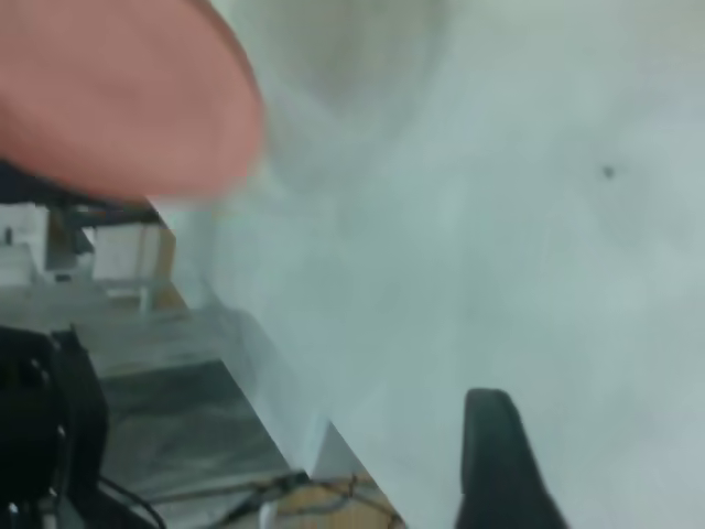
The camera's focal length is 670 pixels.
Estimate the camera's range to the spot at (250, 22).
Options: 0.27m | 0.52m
0.52m
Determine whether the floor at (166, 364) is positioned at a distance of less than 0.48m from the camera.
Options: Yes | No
No
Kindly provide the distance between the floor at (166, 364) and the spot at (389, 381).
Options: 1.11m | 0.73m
0.73m
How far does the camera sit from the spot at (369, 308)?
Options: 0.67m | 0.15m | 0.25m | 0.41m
0.41m
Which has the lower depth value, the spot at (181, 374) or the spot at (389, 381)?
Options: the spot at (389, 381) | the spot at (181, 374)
the spot at (389, 381)
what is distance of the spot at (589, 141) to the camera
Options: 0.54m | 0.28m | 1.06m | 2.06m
0.28m
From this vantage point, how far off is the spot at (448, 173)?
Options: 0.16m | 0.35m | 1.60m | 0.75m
0.35m
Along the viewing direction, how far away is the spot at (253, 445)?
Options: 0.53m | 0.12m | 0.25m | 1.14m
1.14m
